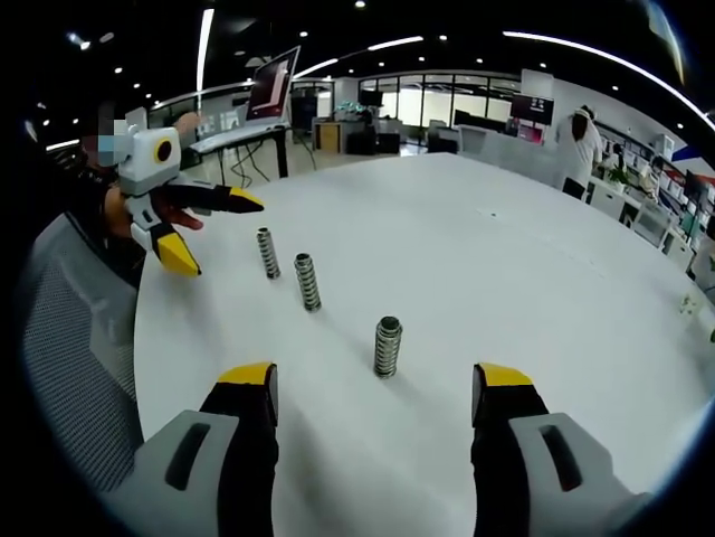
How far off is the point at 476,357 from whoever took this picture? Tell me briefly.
Looking through the camera, the point at 476,357 is about 0.17 m away.
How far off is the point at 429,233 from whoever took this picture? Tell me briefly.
Looking through the camera, the point at 429,233 is about 0.35 m away.
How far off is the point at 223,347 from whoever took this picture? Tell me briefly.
Looking through the camera, the point at 223,347 is about 0.18 m away.
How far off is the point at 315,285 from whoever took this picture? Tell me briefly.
Looking through the camera, the point at 315,285 is about 0.21 m away.
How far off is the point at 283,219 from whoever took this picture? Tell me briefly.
Looking through the camera, the point at 283,219 is about 0.39 m away.
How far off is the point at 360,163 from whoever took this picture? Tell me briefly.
Looking through the camera, the point at 360,163 is about 0.75 m away.
